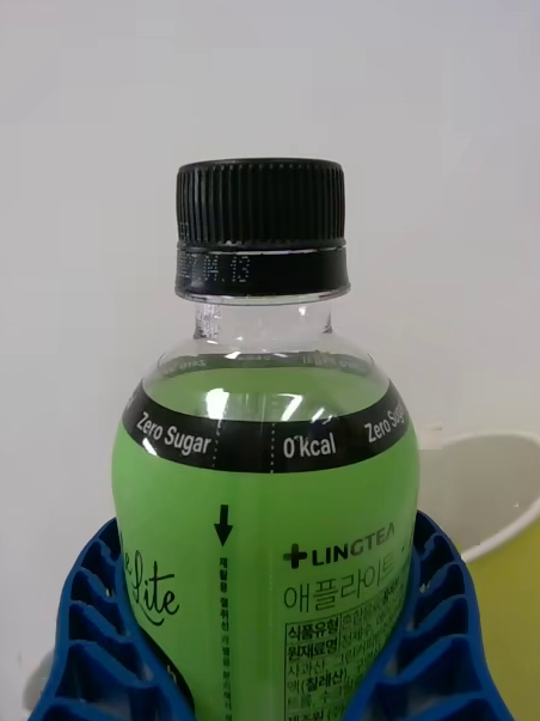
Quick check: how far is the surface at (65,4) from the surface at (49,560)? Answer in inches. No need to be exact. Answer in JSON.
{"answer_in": 24}
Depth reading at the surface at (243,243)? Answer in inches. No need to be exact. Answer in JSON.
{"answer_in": 5}
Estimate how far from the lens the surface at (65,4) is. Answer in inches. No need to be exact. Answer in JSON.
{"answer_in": 18}
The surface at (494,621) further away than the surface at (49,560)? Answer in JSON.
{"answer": false}
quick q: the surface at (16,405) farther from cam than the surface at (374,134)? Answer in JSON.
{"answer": true}
